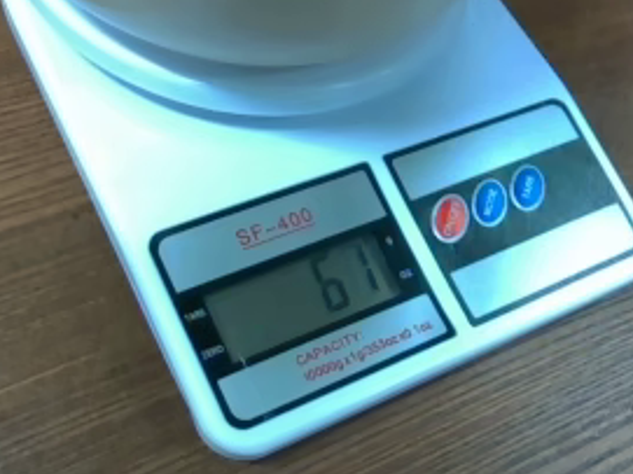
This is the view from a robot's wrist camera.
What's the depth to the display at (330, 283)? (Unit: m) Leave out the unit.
0.205
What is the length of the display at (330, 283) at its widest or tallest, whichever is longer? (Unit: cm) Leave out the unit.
5.1
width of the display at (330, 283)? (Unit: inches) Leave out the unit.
0.8
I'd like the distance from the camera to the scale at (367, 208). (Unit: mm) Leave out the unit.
214
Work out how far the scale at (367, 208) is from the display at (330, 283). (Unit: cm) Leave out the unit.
2.6
